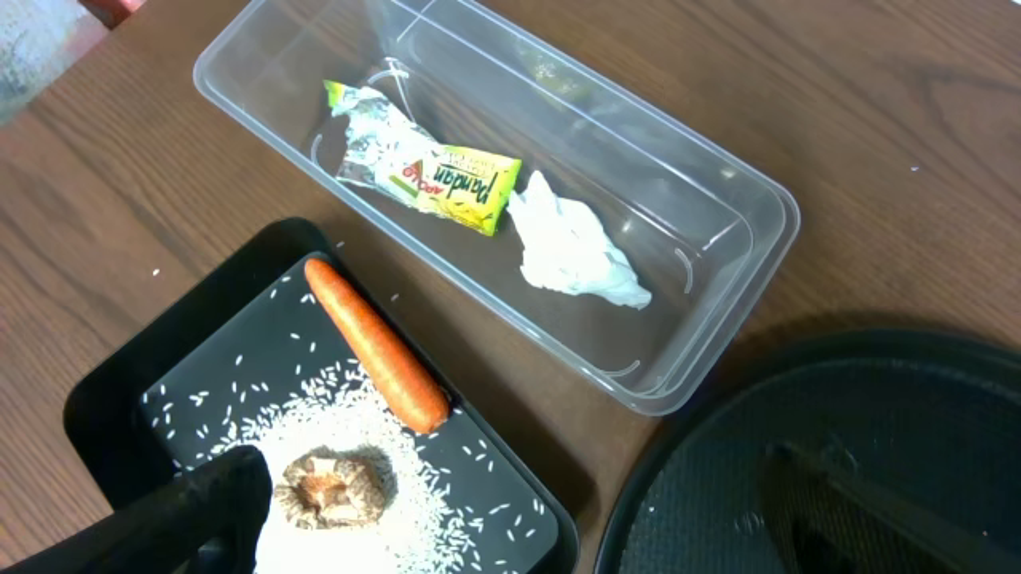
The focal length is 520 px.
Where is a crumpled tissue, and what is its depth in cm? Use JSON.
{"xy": [581, 260], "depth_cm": 31.7}
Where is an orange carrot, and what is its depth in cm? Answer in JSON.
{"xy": [377, 345], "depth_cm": 32.2}
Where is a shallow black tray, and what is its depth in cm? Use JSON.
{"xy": [120, 405], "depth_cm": 33.7}
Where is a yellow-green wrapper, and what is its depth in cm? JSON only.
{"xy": [423, 160], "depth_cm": 35.3}
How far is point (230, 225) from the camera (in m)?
0.377
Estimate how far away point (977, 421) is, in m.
0.306
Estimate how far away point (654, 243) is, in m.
0.351
